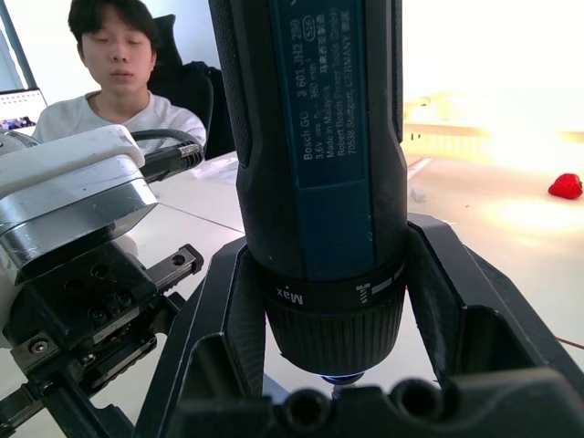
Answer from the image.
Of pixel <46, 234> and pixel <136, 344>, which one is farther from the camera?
Pixel <136, 344>
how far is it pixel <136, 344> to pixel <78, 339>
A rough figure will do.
36 mm
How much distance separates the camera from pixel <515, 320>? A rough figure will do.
58 mm
